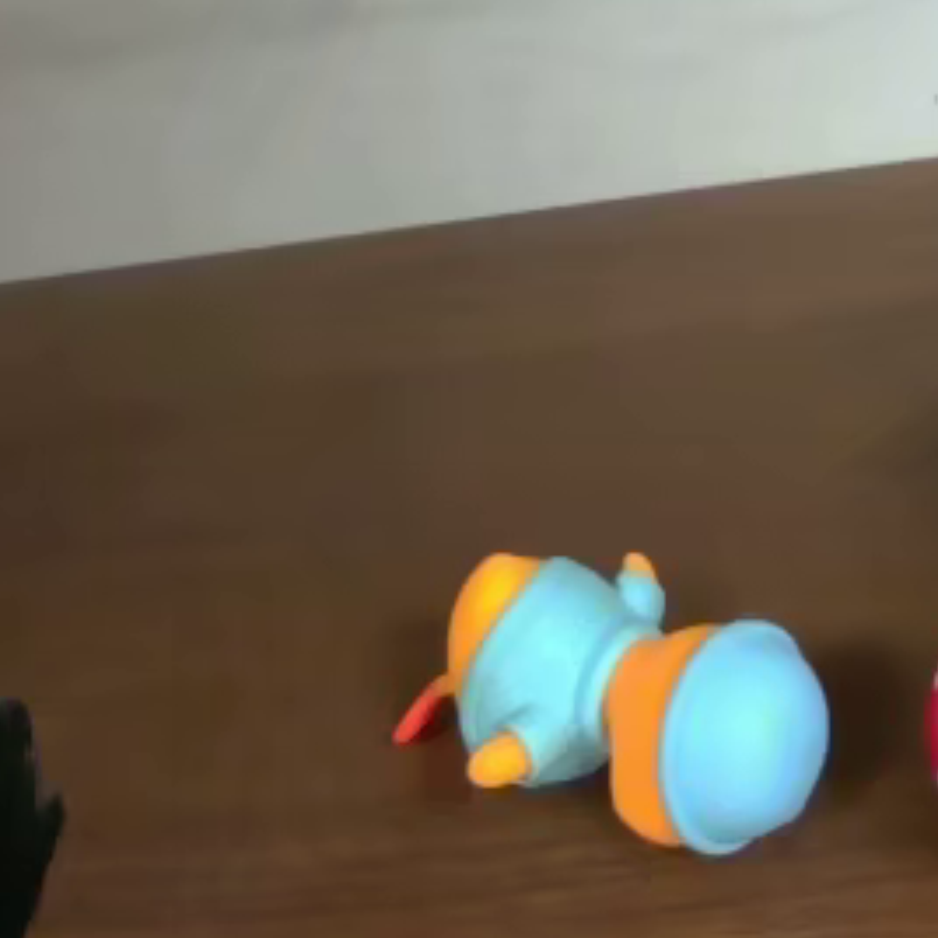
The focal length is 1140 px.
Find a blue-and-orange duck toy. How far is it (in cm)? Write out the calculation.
Pixel: (582, 691)
Opposite edges: (454, 621), (813, 787)
Size in the image = √((813 - 454)² + (787 - 621)²) = 396 px
True size ≈ 10.1 cm
Distance from the camera = focal length × true size / size in the image = 1140 × 10.1 / 396 = 29.1 cm
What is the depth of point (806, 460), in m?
0.40
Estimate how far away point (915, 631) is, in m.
0.32
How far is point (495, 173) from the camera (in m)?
0.62
